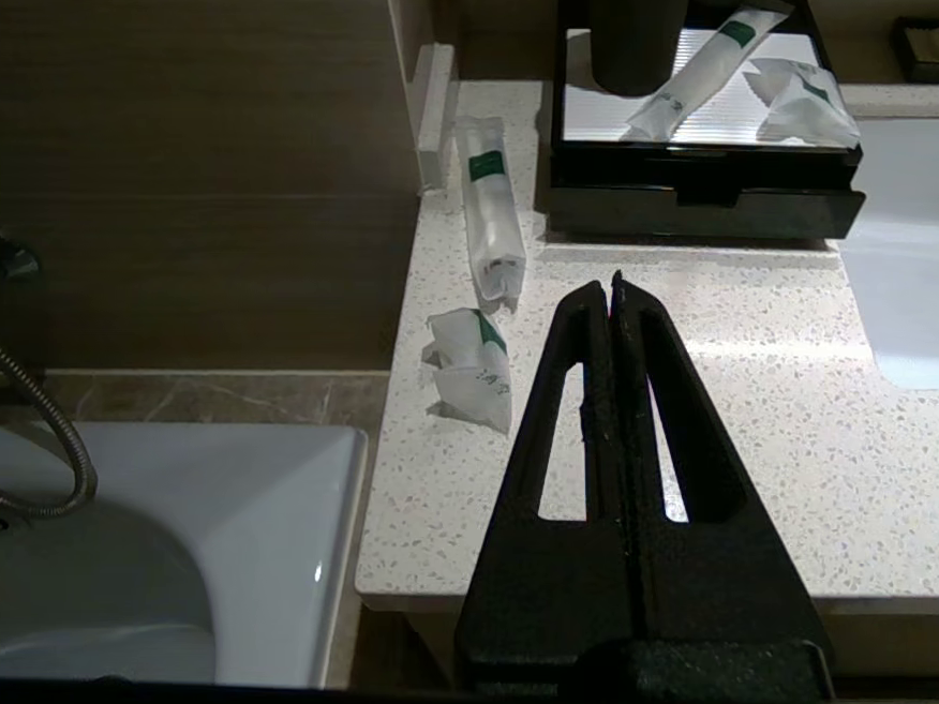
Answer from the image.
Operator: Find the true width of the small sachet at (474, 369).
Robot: 5 centimetres
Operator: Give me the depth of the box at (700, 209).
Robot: 48 centimetres
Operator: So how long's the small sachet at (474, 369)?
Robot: 7 centimetres
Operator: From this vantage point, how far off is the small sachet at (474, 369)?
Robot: 40 centimetres
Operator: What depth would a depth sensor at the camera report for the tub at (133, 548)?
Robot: 71 centimetres
